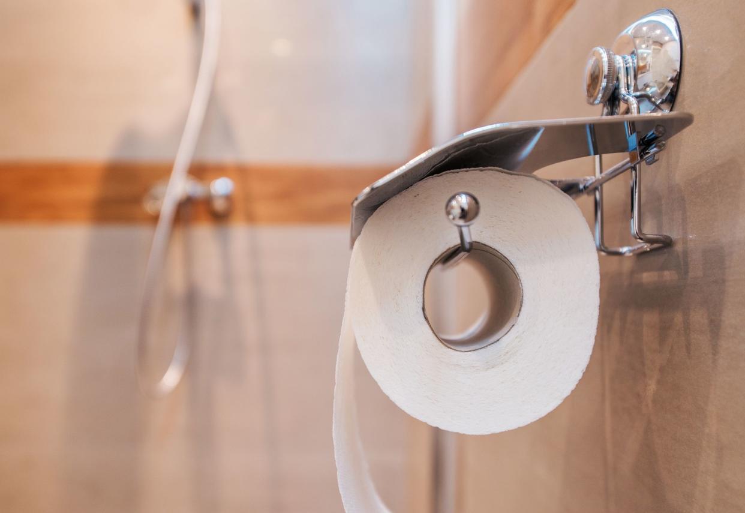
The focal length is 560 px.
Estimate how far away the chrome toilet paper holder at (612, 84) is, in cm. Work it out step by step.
Edge pixels: (350, 241), (682, 36)
Actual size ≈ 21.8 cm
Apparent size = √((682 - 350)² + (241 - 36)²) = 390 px
Distance from the camera = focal length × actual size / apparent size = 560 × 21.8 / 390 = 31.3 cm
